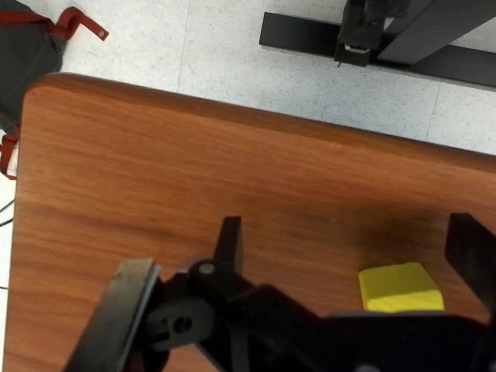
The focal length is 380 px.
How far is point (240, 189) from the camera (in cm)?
17.7
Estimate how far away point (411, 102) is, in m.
0.855
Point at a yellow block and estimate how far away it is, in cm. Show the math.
Pixel: (398, 285)
Endpoints: (360, 289), (436, 286)
Apparent size = sqrt((436 - 360)**2 + (289 - 286)**2) = 76 px
Real size ~ 2.9 cm
Distance = focal length * real size / apparent size = 380 * 2.9 / 76 = 14.5 cm
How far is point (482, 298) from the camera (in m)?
0.135
